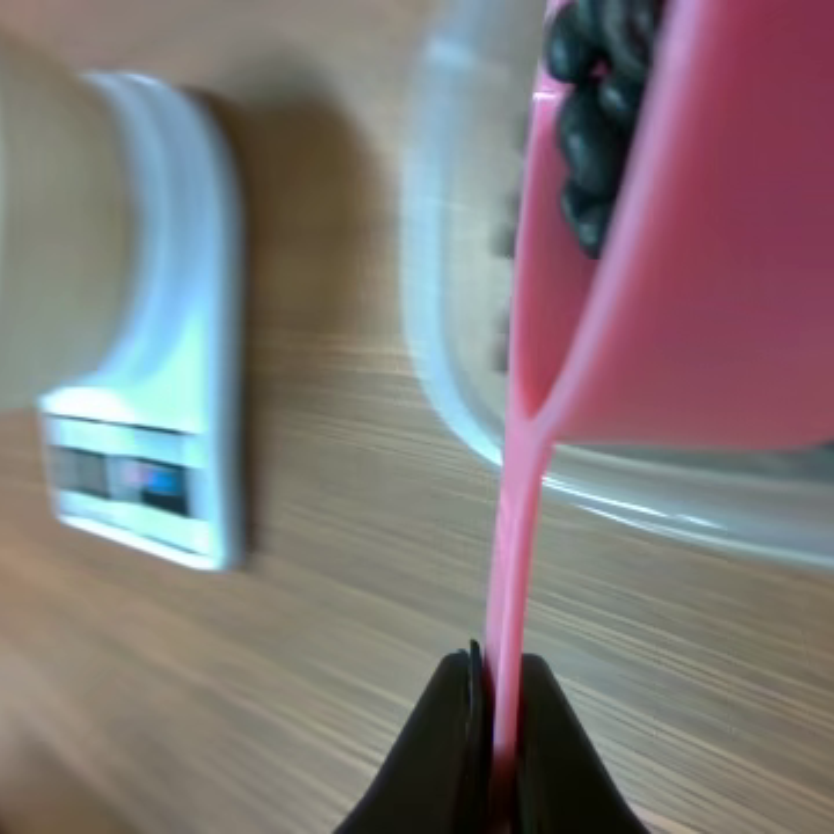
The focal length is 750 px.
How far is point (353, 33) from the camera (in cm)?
28.0
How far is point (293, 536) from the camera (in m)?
0.313
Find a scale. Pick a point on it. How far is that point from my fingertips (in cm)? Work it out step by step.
Where the fingertips would meet: pixel (495, 691), depth ≈ 9.5 cm
Scale: pixel (142, 425), depth ≈ 34.2 cm
Forward = object depth − fingertip depth = 34.2 − 9.5 = 24.7 cm
Right of the fingertips ≈ -16.2 cm
Down from the fingertips ≈ -3.0 cm
Distance = √(forward² + right² + down²) = √(24.7² + (-16.2)² + (-3.0)²) = 29.7 cm
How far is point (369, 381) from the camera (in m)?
0.281
